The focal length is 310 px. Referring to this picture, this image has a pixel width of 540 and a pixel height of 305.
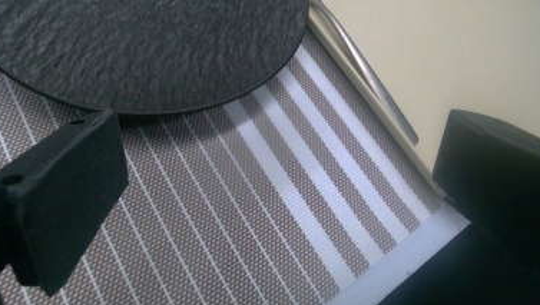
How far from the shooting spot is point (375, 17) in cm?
25.4

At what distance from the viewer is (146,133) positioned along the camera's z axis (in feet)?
0.572

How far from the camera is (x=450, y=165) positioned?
0.270 feet

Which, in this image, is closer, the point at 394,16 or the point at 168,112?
the point at 168,112

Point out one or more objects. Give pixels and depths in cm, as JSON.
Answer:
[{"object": "tray", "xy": [459, 42], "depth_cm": 26.3}, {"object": "utensil handle", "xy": [365, 69], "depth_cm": 22.9}, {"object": "plate", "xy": [135, 35], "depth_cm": 18.3}]

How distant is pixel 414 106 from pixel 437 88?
1.18 inches

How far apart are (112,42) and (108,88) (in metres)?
0.034

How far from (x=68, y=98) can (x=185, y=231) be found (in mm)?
89

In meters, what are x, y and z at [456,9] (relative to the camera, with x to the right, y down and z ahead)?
(0.166, -0.128, 0.279)

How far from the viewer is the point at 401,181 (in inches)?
7.95

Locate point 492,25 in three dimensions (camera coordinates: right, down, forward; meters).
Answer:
(0.200, -0.115, 0.283)

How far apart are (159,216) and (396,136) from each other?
0.510 ft

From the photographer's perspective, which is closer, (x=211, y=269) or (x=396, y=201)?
(x=211, y=269)

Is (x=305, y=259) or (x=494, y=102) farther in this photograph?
(x=494, y=102)

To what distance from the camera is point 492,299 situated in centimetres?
17.9

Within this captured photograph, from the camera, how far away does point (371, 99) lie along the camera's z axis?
21.5 cm

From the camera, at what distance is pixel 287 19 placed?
207 mm

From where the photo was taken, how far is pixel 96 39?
0.573 ft
